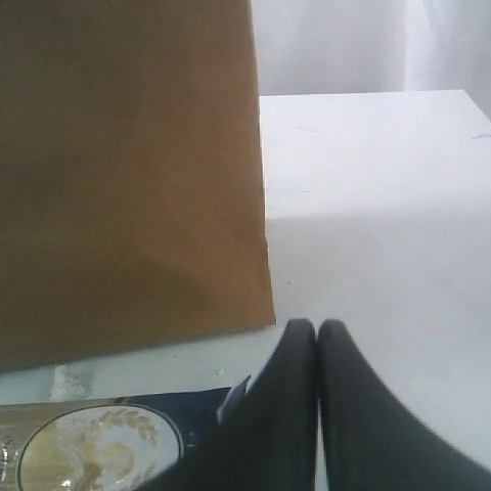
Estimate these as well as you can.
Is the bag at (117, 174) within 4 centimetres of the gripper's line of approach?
No.
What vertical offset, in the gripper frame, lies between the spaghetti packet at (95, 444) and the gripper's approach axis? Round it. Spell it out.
Down: thirteen centimetres.
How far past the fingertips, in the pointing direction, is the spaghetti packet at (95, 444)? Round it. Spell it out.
Twelve centimetres.
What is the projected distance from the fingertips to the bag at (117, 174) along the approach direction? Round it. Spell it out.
Fourteen centimetres.
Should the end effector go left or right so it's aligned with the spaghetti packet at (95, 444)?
Left.
